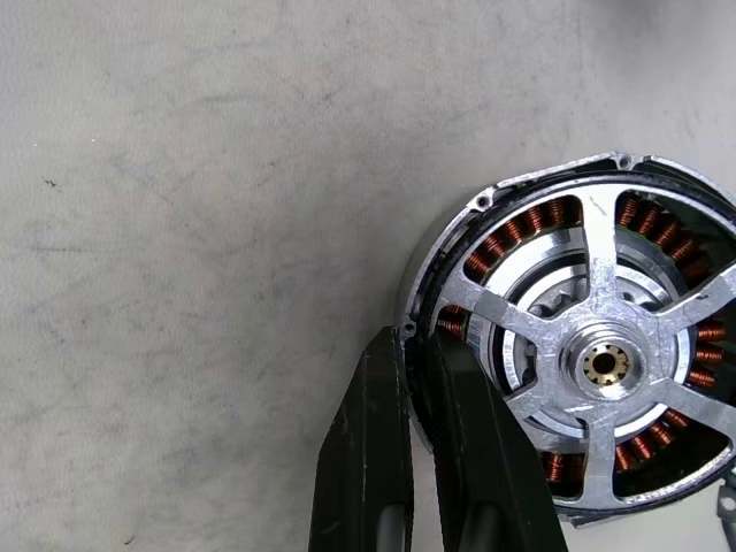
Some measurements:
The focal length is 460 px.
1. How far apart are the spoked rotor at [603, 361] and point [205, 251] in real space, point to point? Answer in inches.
3.4 in.
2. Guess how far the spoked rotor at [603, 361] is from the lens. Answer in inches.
3.7 in.
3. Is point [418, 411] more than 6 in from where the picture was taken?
No.
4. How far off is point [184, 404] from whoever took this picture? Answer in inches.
3.8 in.
